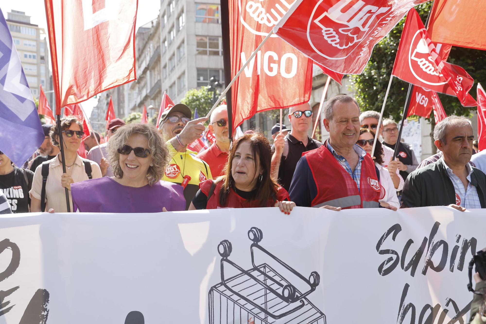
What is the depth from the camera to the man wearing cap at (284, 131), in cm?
628.5
